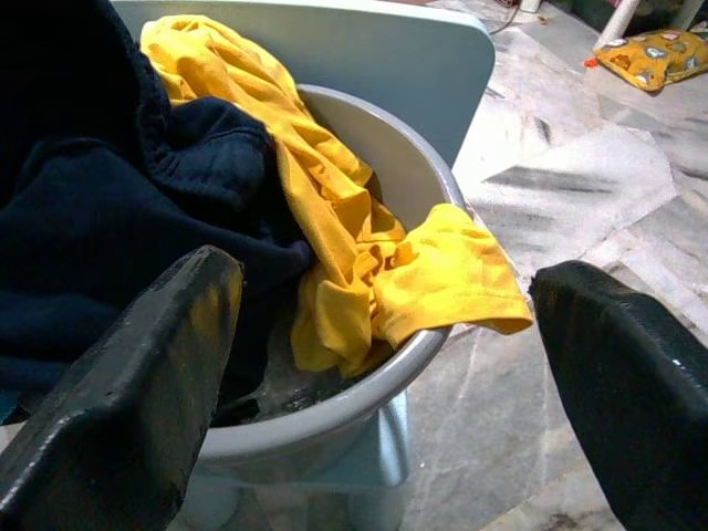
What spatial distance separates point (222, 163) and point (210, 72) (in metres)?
0.104

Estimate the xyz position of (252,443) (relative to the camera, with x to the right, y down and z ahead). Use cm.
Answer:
(-4.8, 8.8, 21.9)

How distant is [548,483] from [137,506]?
846mm

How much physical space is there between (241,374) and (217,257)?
187 mm

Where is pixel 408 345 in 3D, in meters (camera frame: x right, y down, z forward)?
(0.033, 0.047, 0.258)

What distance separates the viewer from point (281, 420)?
0.742 feet

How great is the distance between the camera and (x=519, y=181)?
1.184 metres

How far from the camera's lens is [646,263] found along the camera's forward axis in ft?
3.421

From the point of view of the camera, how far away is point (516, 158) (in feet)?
4.054

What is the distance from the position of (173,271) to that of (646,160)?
4.871 ft

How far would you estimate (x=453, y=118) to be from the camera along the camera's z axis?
1.458 feet

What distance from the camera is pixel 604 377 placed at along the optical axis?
0.075 meters

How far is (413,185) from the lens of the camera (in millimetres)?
374

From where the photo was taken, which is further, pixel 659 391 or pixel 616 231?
pixel 616 231

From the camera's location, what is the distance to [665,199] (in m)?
1.168

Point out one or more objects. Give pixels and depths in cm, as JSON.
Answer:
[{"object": "grey basin", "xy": [365, 388], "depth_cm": 23.9}]

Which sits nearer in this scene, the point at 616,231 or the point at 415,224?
the point at 415,224
